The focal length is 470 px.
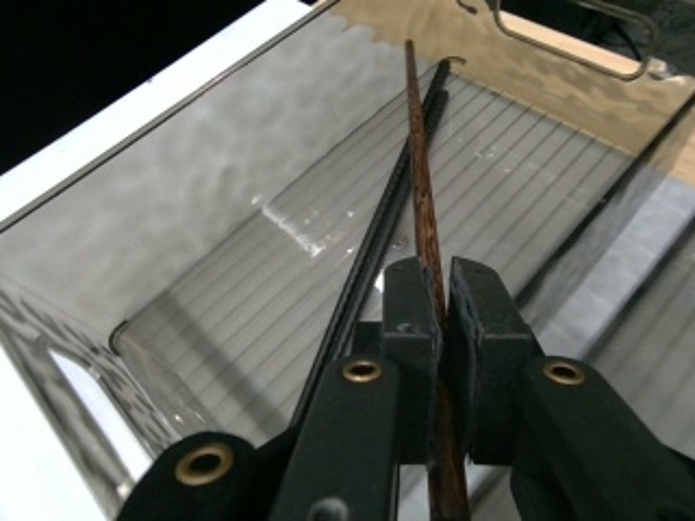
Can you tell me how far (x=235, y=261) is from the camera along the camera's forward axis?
24.2 centimetres

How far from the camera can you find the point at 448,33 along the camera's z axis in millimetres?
276

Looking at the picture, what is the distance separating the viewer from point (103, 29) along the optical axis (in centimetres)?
37.9

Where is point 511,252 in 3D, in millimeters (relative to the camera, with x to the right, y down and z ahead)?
(76, -4, 213)

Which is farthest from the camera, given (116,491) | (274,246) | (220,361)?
(274,246)

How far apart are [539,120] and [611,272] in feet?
0.322

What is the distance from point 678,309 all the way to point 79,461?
0.703ft

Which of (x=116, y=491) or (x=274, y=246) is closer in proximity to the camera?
(x=116, y=491)

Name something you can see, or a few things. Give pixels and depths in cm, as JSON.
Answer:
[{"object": "black chopstick", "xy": [383, 222], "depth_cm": 23.0}]

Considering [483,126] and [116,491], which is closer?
[116,491]

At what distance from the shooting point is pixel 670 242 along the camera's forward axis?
19.9 centimetres

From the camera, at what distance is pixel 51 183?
0.304 m

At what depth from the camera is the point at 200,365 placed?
21.6cm

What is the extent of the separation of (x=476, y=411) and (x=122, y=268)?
0.189 m

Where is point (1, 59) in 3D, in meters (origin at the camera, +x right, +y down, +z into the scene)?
(-0.244, -0.142, 0.354)

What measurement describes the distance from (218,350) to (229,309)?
0.020 m

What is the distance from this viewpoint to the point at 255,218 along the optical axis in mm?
253

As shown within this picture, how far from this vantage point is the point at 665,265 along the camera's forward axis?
0.635ft
